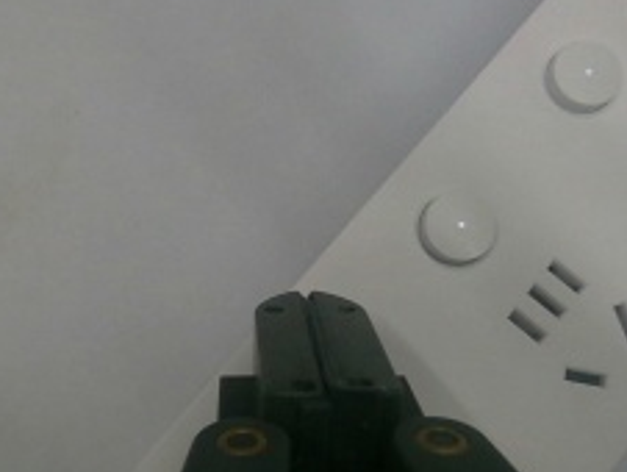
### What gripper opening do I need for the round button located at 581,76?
1.4 cm

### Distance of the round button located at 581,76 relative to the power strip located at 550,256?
3.8 cm

